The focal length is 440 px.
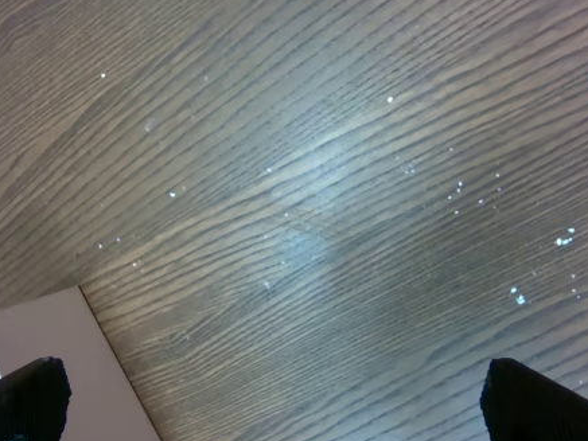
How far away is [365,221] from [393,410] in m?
0.14

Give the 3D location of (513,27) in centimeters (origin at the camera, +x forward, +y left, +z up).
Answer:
(28.5, -13.9, 12.3)

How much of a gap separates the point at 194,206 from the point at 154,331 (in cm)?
10.6

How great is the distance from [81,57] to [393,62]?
241mm

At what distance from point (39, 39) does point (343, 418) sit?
0.38 meters

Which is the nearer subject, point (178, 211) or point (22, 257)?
point (178, 211)

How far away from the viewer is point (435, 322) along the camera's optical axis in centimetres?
30.4

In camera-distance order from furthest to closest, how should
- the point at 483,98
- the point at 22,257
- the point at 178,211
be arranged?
the point at 22,257
the point at 178,211
the point at 483,98

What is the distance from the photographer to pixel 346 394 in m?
0.32

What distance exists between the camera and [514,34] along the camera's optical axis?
28.5 centimetres

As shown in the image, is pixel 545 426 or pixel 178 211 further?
pixel 178 211

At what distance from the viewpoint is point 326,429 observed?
32.2 centimetres

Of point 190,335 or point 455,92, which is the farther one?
point 190,335

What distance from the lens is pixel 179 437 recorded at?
0.34m

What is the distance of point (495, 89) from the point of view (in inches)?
11.36

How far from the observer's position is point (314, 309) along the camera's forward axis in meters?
0.32

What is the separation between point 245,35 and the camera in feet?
1.03

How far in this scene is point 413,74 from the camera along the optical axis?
297 mm

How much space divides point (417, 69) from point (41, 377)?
0.929 feet

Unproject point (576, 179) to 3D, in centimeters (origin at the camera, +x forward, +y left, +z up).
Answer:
(28.4, -17.8, 2.6)

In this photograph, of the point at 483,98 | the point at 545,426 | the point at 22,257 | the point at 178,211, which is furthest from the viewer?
the point at 22,257

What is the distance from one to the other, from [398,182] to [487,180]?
5.6cm

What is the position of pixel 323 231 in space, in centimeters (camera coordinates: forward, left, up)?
(31.3, -2.1, -0.8)
